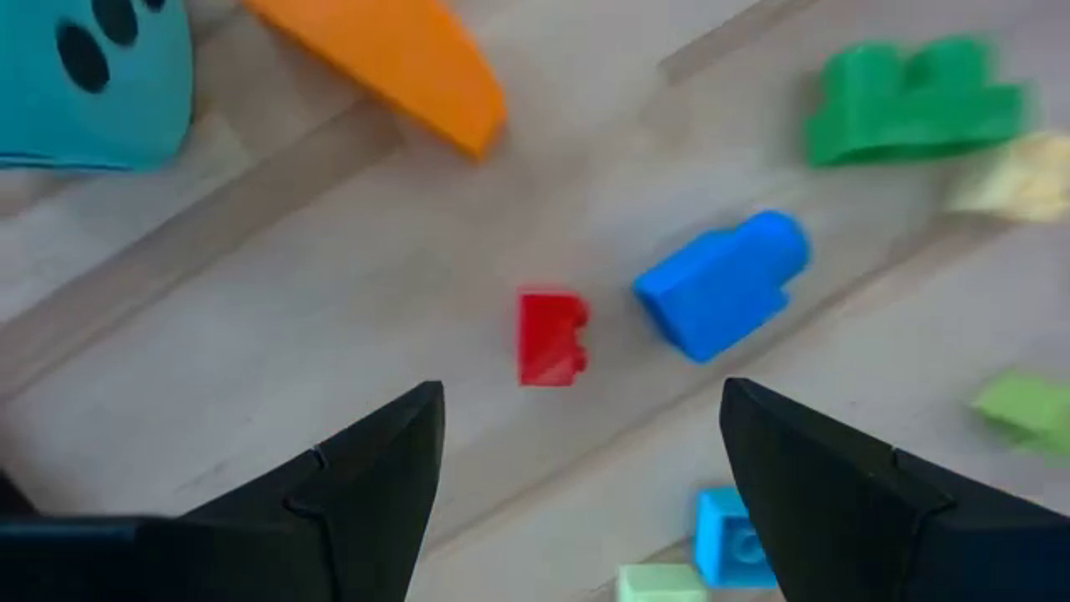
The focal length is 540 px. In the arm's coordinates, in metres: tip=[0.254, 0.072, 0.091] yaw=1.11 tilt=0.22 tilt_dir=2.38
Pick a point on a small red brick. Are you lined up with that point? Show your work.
Small red brick: at (549, 340)
Going straight down, the gripper lands at: (554, 329)
Offset right in the picture ≈ -0.003 m
Offset up in the picture ≈ -0.004 m
Picture right, in the arm's axes = (cos(yaw), sin(yaw)) = (cos(1.11), sin(1.11)) = (0.445, 0.896)
Picture up, in the arm's axes = (-sin(yaw), cos(yaw)) = (-0.896, 0.445)
Move = offset right * picture right + offset up * picture up = -0.003 * (0.445, 0.896) + (-0.004) * (-0.896, 0.445) = (0.002, -0.004) m
Target = tip + move = (0.254, 0.072) + (0.002, -0.004) = (0.256, 0.068) m
Distance to move = sqrt(0.002^2 + (-0.004)^2) = 0.004 m
Lined up (within 0.02 m)? 0.004 < 0.02, so yes
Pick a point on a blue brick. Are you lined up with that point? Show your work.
Blue brick: at (721, 286)
Going straight down, the gripper lands at: (554, 329)
Offset right in the picture ≈ 0.056 m
Offset up in the picture ≈ 0.015 m
Picture right, in the arm's axes = (cos(yaw), sin(yaw)) = (cos(1.11), sin(1.11)) = (0.445, 0.896)
Picture up, in the arm's axes = (-sin(yaw), cos(yaw)) = (-0.896, 0.445)
Move = offset right * picture right + offset up * picture up = 0.056 * (0.445, 0.896) + 0.015 * (-0.896, 0.445) = (0.011, 0.057) m
Target = tip + move = (0.254, 0.072) + (0.011, 0.057) = (0.265, 0.129) m
Distance to move = sqrt(0.011^2 + 0.057^2) = 0.058 m
Lined up (within 0.02 m)? 0.058 >= 0.02, so no
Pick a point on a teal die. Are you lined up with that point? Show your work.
Teal die: at (84, 76)
Going straight down, the gripper lands at: (554, 329)
Offset right in the picture ≈ -0.129 m
Offset up in the picture ≈ 0.076 m
Picture right, in the arm's axes = (cos(yaw), sin(yaw)) = (cos(1.11), sin(1.11)) = (0.445, 0.896)
Picture up, in the arm's axes = (-sin(yaw), cos(yaw)) = (-0.896, 0.445)
Move = offset right * picture right + offset up * picture up = -0.129 * (0.445, 0.896) + 0.076 * (-0.896, 0.445) = (-0.126, -0.082) m
Target = tip + move = (0.254, 0.072) + (-0.126, -0.082) = (0.128, -0.010) m
Distance to move = sqrt((-0.126)^2 + (-0.082)^2) = 0.150 m
Lined up (within 0.02 m)? 0.150 >= 0.02, so no
